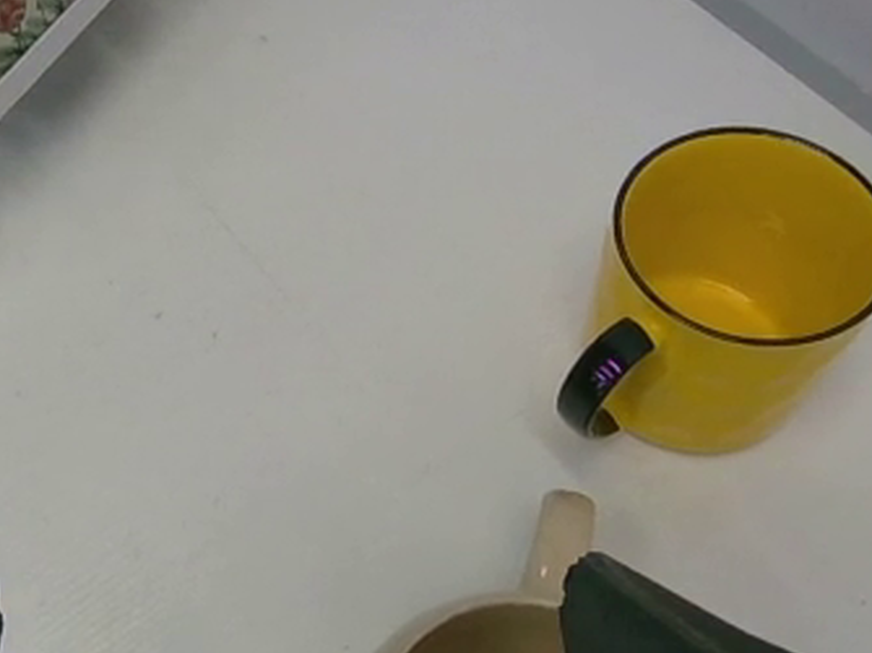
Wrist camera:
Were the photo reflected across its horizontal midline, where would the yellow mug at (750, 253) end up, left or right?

right

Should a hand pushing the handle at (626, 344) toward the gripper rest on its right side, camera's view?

yes

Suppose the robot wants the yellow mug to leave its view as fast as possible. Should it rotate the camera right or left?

left

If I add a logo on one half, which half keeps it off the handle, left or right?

left

